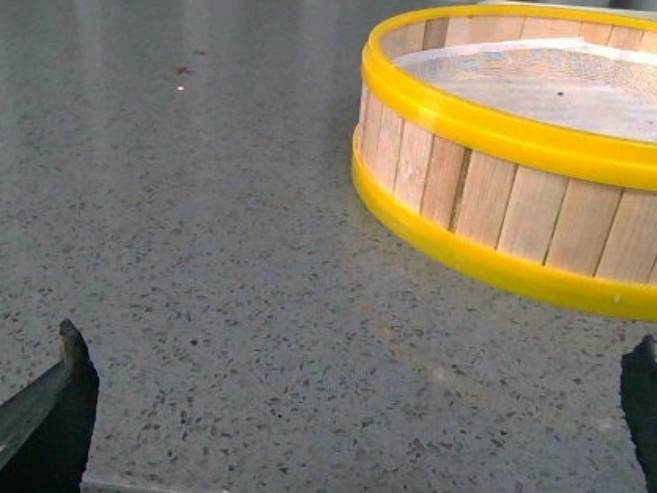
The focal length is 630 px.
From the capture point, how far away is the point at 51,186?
292 mm

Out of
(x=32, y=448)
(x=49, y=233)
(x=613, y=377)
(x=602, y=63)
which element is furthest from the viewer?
(x=602, y=63)

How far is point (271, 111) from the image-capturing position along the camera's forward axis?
395 millimetres

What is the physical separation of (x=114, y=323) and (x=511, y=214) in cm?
14.6

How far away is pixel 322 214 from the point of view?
28.5 cm

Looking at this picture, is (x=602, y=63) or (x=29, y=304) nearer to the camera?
(x=29, y=304)

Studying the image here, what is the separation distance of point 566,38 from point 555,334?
0.241 m

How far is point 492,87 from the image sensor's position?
1.208 ft

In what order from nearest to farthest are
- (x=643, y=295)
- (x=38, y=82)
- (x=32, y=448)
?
(x=32, y=448) < (x=643, y=295) < (x=38, y=82)

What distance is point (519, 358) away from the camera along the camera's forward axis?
21.2cm

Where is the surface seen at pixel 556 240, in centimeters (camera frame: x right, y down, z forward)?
(8.1, -0.2, 22.8)

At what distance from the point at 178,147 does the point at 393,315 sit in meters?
0.172

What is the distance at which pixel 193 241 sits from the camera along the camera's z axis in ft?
0.846

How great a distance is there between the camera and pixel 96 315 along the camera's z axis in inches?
8.40

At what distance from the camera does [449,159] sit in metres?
0.238

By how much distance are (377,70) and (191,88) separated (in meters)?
0.197

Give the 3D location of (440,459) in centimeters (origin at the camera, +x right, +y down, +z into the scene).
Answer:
(3.0, 5.8, 17.4)

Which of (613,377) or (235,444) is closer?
(235,444)

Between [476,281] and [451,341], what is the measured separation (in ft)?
0.132

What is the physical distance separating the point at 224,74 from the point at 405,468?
1.151ft

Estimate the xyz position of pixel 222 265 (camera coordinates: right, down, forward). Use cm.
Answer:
(-4.1, 0.7, 24.5)

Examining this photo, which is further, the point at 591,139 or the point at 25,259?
the point at 25,259

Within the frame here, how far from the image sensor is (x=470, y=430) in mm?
183
